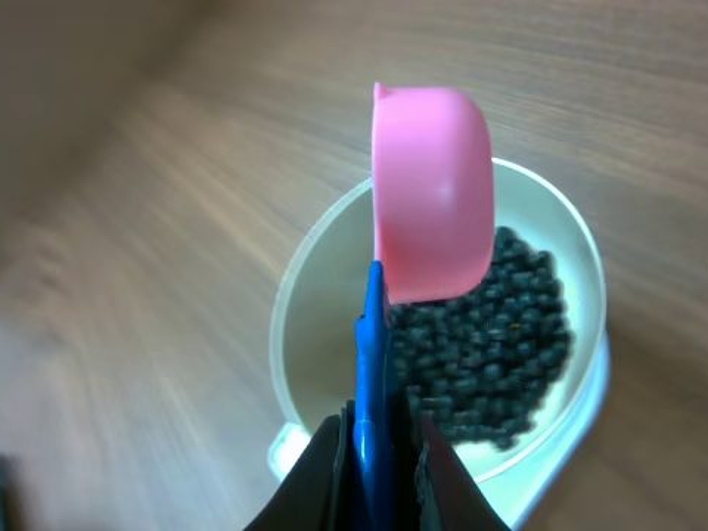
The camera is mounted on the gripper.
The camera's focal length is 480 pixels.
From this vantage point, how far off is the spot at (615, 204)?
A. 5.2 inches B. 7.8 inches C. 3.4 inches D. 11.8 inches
D

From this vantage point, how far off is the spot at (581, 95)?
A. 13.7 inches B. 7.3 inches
A

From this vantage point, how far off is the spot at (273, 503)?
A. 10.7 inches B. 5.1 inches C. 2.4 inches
C

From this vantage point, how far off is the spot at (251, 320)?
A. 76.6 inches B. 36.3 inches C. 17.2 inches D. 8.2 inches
C

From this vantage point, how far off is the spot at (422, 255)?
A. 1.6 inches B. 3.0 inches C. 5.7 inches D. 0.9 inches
C

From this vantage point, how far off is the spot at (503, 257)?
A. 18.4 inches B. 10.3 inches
B

